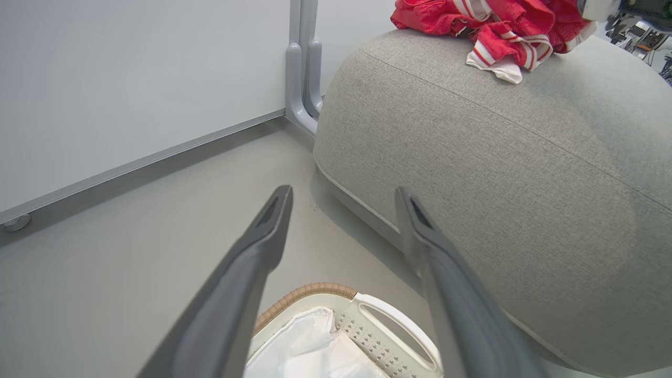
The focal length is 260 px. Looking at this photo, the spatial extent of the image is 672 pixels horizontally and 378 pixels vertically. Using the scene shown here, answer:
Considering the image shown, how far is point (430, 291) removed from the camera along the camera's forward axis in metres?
0.08

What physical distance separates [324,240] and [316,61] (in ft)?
1.53

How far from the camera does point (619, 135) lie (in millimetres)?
252

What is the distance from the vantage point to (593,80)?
0.32m

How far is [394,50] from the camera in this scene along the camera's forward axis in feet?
1.15

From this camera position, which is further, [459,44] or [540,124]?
[459,44]

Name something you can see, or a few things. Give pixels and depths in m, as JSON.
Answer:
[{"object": "grey post", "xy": [302, 63], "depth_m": 0.645}, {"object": "seat", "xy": [499, 157], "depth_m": 0.282}]

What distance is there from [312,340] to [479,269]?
0.796ft

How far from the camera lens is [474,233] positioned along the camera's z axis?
324mm

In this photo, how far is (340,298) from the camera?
31.9 centimetres

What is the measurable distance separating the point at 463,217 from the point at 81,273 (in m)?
0.60

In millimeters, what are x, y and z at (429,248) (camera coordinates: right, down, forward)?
(31, 16, 86)

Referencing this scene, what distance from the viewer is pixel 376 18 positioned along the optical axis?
28.64 inches

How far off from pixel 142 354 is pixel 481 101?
1.835 ft

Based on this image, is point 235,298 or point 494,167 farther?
point 494,167

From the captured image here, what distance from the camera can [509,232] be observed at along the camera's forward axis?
295 millimetres

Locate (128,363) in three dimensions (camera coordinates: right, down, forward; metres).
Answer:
(-0.290, 0.227, 0.331)

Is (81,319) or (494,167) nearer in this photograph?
(494,167)
